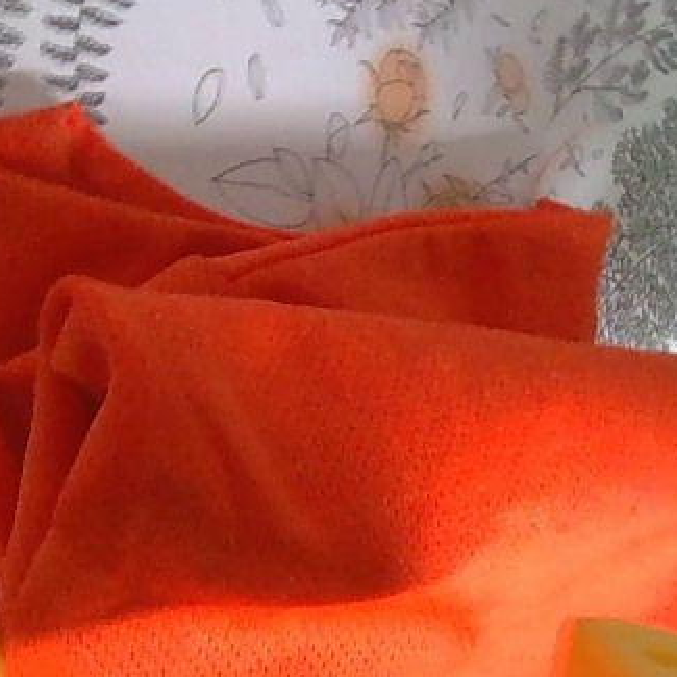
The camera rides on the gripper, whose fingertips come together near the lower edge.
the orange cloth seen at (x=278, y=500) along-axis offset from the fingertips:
13 mm
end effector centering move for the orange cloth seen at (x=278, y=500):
left by 0 mm and up by 13 mm
